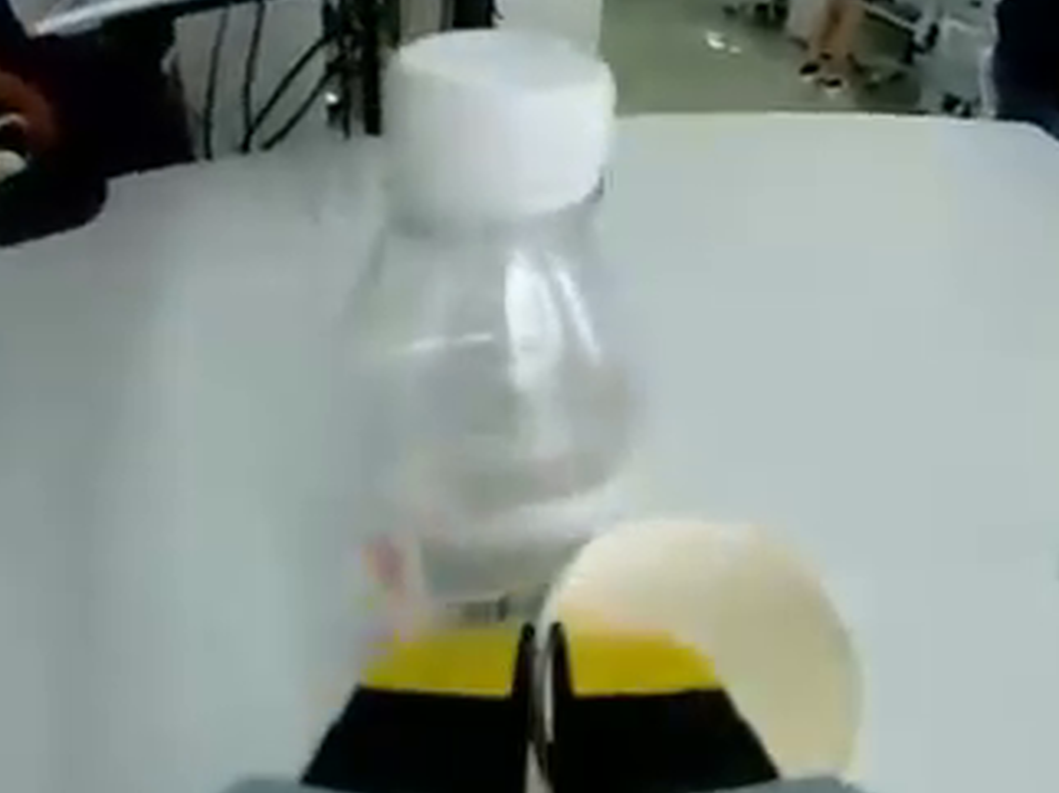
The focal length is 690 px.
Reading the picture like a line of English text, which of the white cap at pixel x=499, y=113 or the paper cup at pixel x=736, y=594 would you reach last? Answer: the paper cup
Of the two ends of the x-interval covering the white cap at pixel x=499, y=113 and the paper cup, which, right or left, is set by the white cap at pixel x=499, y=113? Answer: left
